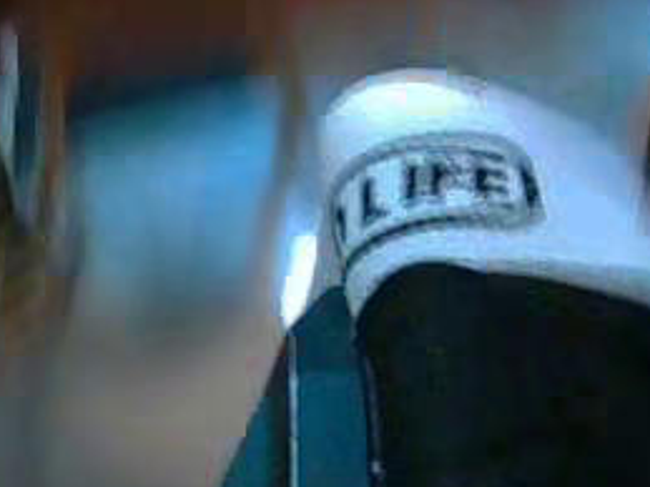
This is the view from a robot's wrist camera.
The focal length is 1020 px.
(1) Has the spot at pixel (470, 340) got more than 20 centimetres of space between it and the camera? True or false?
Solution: false
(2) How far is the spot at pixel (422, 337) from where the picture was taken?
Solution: 8.7 centimetres
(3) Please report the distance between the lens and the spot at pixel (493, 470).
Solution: 7.4 centimetres
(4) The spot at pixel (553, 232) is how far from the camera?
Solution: 10.2 centimetres
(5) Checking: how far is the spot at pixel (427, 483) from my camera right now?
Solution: 7.5 centimetres
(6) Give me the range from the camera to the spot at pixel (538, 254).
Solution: 9.9 centimetres
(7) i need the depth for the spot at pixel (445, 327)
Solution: 8.8 centimetres
